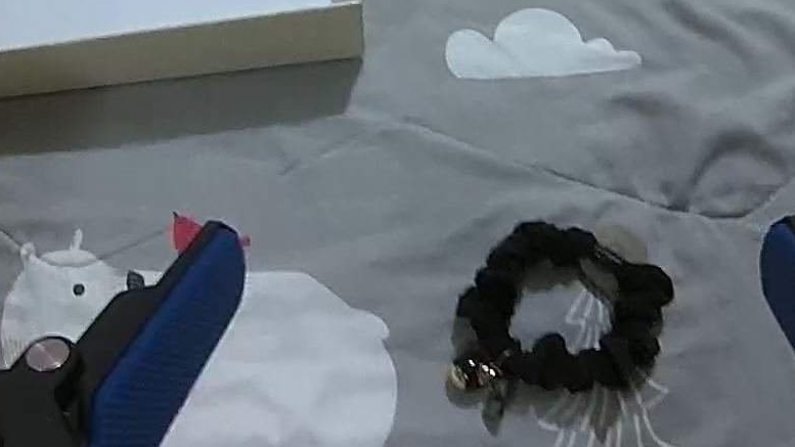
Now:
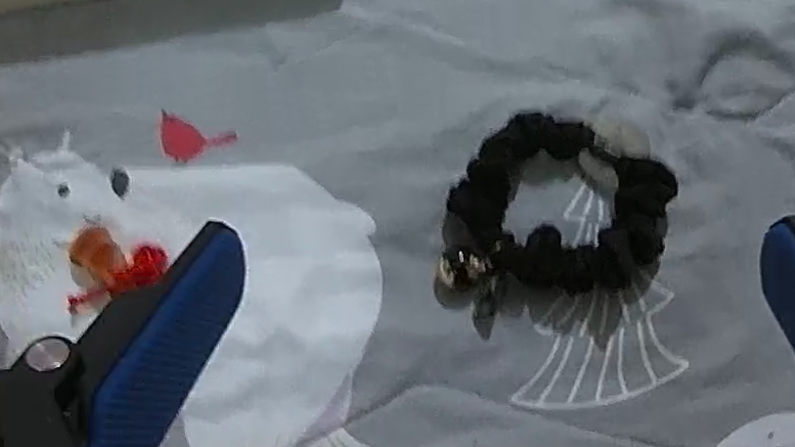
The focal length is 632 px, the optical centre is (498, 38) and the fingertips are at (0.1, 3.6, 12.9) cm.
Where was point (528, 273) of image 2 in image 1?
[534, 377]
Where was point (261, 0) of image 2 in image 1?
[266, 98]
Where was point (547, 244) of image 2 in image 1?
[552, 351]
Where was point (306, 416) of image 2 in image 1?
out of view
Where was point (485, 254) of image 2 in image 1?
[494, 360]
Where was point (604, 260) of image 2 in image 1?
[603, 362]
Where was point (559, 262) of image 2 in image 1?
[563, 366]
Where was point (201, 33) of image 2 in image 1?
[208, 131]
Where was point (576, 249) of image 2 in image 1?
[578, 354]
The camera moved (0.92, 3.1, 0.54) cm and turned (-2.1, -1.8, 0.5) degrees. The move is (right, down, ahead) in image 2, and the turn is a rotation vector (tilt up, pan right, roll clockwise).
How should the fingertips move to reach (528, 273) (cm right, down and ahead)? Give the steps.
Same point in image 1: (534, 377)
Lens distortion: too large to triangulate
Depth by eye ≈ 17.4 cm
Right of the camera ≈ 0.9 cm
Down from the camera ≈ 6.8 cm
Offset = (right, down, depth) − fingertips = (0.9, 6.8, 17.4) − (0.1, 3.6, 12.9) = (0.8, 3.2, 4.5) cm
Between the fingers? no
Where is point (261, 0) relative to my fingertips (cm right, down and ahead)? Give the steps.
Same point in image 1: (266, 98)
Lens distortion: too large to triangulate
Depth by eye ≈ 23.3 cm
Right of the camera ≈ -9.2 cm
Down from the camera ≈ -1.5 cm
Offset = (right, down, depth) − fingertips = (-9.2, -1.5, 23.3) − (0.1, 3.6, 12.9) = (-9.3, -5.1, 10.4) cm
Between the fingers? no
